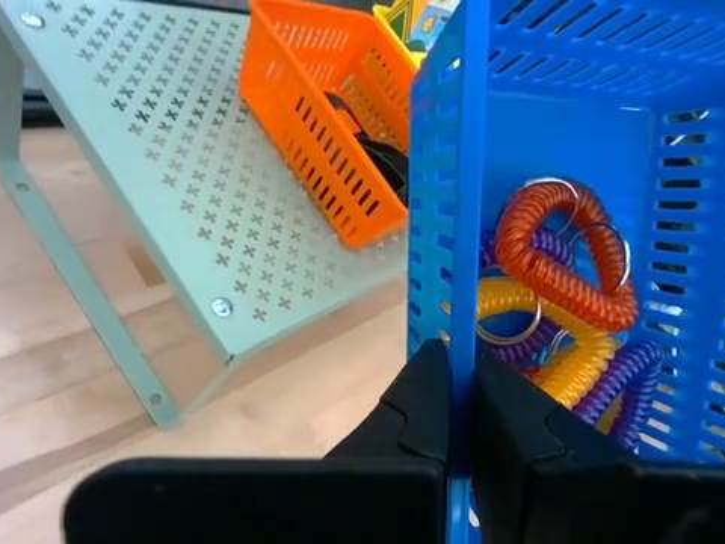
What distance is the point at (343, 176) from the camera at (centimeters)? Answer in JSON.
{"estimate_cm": 27.1}
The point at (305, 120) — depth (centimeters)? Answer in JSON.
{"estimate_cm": 27.6}
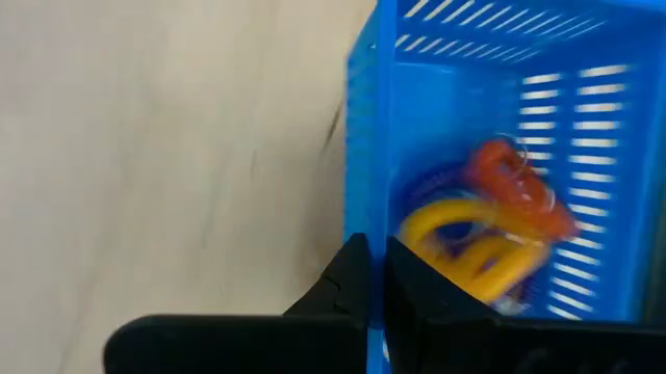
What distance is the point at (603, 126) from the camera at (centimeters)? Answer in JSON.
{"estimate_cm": 15.2}
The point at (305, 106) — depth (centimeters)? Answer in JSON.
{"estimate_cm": 21.5}
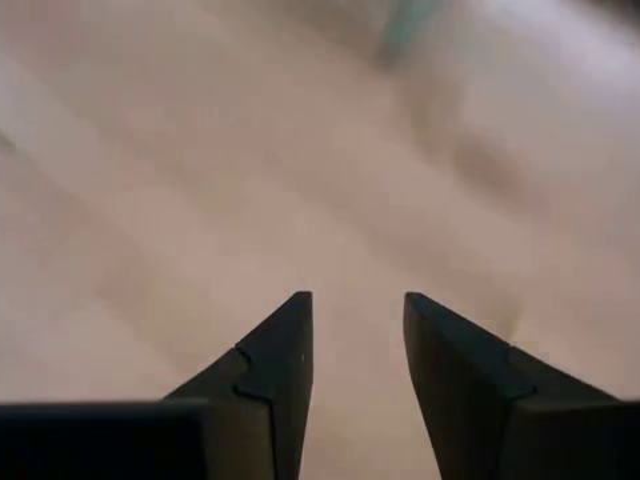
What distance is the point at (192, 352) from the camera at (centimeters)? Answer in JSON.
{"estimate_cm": 27.2}
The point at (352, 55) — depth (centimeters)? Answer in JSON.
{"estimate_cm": 37.4}
